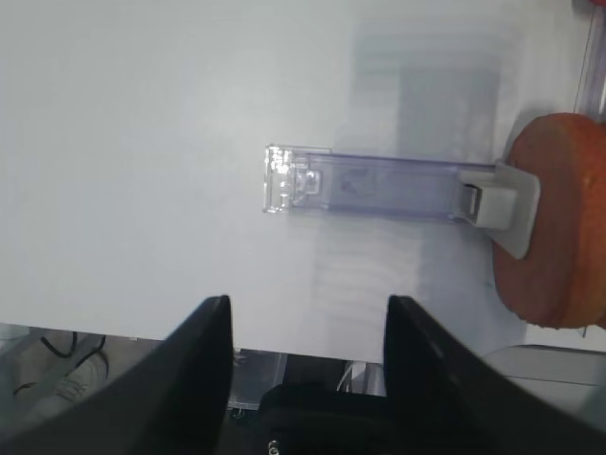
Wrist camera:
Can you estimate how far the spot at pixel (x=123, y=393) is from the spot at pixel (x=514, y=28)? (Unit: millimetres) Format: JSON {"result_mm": 250}
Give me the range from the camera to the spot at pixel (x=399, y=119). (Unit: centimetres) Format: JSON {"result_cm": 25.5}
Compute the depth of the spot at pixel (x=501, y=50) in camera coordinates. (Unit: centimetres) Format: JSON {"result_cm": 24.3}
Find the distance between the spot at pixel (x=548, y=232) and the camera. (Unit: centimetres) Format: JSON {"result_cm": 19.2}
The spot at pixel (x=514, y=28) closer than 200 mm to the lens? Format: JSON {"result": false}
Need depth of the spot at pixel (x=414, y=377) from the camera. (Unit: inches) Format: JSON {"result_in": 3.7}
